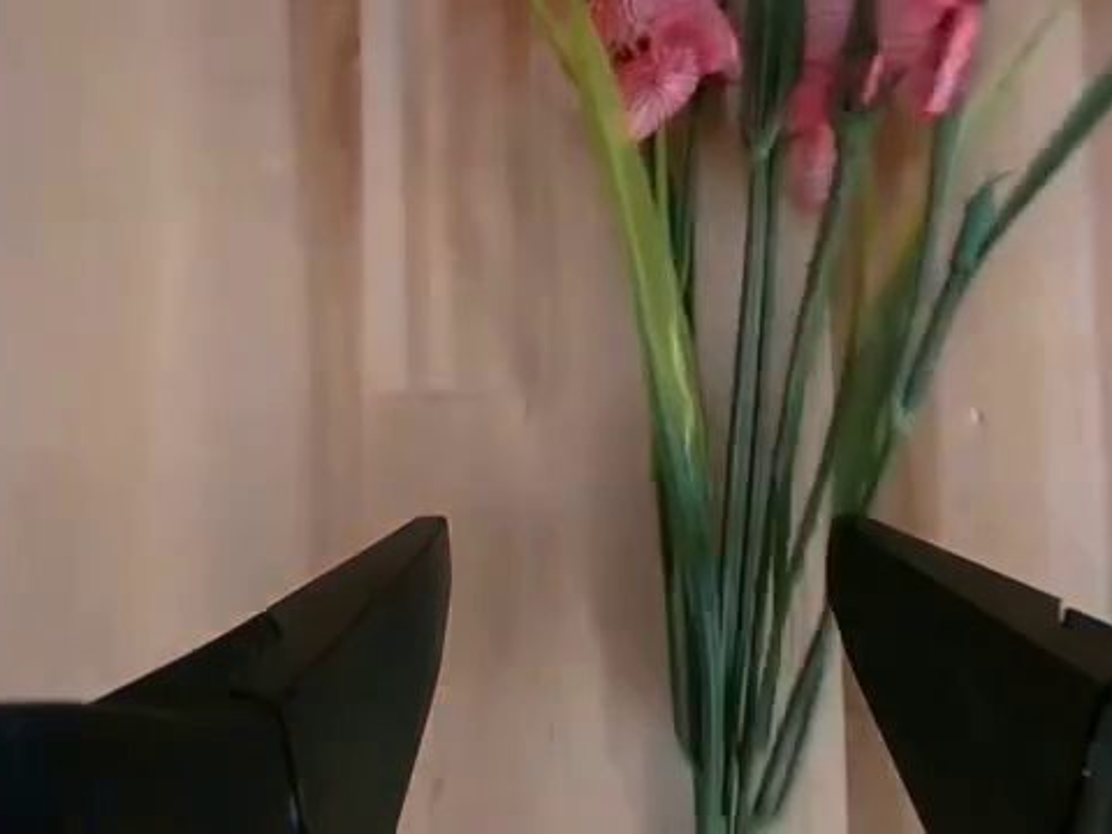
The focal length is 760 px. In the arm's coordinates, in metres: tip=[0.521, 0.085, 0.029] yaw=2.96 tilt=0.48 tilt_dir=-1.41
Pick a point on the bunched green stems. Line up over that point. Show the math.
Bunched green stems: at (751, 464)
Going straight down, the gripper lands at: (661, 534)
Error right in the picture ≈ 0.016 m
Error up in the picture ≈ 0.012 m
Picture right, in the arm's axes = (cos(yaw), sin(yaw)) = (cos(2.96), sin(2.96)) = (-0.984, 0.181)
Picture up, in the arm's axes = (-sin(yaw), cos(yaw)) = (-0.181, -0.984)
Move = error right * picture right + error up * picture up = 0.016 * (-0.984, 0.181) + 0.012 * (-0.181, -0.984) = (-0.018, -0.009) m
Target = tip + move = (0.521, 0.085) + (-0.018, -0.009) = (0.503, 0.076) m
Distance to move = sqrt((-0.018)^2 + (-0.009)^2) = 0.02012 m
Lined up before moving (within 0.02 m)? 0.02012 >= 0.02, so no
